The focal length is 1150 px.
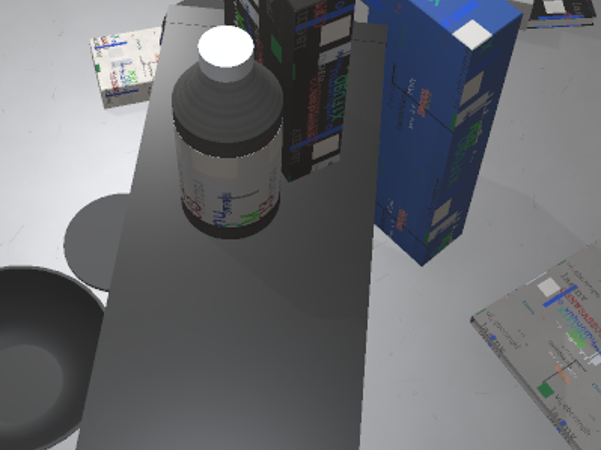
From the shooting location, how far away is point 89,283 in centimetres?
103.2

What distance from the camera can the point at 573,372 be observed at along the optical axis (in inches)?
38.97

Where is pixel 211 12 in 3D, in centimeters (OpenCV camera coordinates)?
(-6.5, -15.5, 83.7)

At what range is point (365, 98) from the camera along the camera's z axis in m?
0.799

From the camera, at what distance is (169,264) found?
72.3cm

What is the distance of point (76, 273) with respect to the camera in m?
1.038

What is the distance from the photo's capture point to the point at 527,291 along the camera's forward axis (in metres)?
1.032

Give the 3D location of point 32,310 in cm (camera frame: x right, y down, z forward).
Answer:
(-23.0, 7.4, 100.1)

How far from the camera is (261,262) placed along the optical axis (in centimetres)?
72.6

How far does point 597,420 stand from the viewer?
38.06 inches
